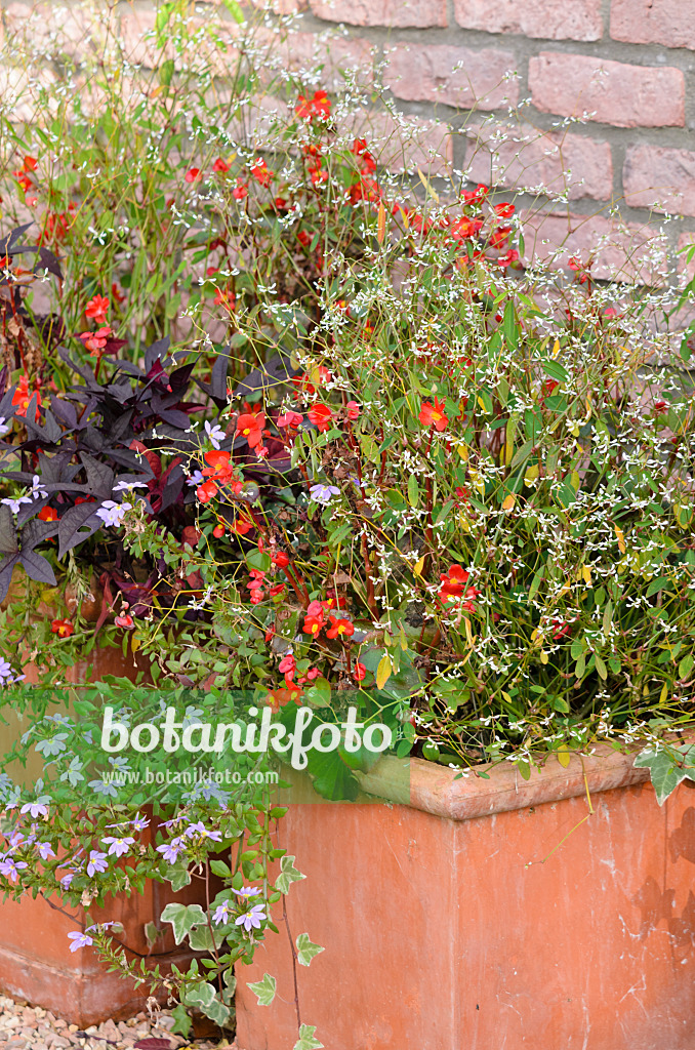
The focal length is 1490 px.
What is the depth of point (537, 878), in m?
1.477
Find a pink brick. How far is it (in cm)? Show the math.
Position in the image: (608, 89)
Edge pixels: (528, 77), (684, 102)
Size in pixels = √((684 - 528)² + (102 - 77)²) = 158 px
True size ≈ 19.0 cm
Distance = focal length · true size / size in pixels = 1490 · 19.0 / 158 = 179.2 cm
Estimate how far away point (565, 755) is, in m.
1.472
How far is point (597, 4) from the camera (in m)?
1.786
